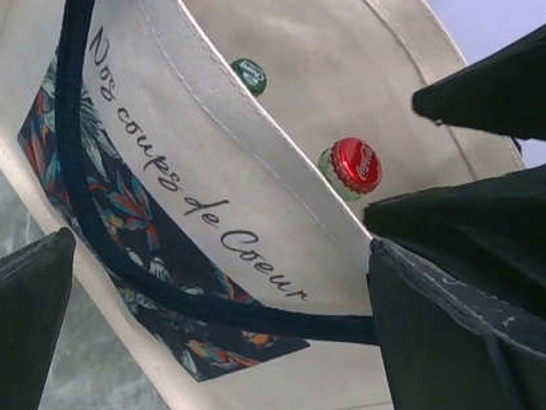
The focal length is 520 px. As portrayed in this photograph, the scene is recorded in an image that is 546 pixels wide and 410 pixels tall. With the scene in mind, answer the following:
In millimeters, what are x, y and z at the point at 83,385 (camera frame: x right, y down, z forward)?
(-134, 127, 365)

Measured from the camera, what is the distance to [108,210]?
31.6 centimetres

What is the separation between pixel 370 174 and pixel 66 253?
0.473ft

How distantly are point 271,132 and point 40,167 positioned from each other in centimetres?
23.3

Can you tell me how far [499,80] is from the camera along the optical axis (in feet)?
0.772

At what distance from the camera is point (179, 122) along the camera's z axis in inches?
8.90

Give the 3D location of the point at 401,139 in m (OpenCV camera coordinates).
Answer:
(0.088, -0.046, 0.365)

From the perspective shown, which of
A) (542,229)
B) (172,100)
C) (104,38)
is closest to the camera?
(542,229)

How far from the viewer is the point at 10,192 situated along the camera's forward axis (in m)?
0.386

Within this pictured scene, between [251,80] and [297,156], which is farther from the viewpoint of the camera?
[251,80]

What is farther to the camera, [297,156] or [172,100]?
[172,100]

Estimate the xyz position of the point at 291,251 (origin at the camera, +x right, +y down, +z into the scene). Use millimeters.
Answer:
(8, 21, 242)

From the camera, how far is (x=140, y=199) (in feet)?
0.923

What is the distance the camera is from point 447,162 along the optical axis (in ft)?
1.132

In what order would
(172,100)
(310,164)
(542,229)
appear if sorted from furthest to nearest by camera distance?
(172,100)
(310,164)
(542,229)

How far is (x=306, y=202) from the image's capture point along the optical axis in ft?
0.699

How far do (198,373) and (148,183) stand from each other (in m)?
0.173

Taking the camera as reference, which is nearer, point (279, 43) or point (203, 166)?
point (203, 166)

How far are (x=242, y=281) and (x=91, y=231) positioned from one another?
8.5cm

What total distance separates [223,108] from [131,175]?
90 mm

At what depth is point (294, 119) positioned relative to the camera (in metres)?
0.415

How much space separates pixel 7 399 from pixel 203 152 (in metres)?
0.140

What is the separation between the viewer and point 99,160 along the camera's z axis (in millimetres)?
290
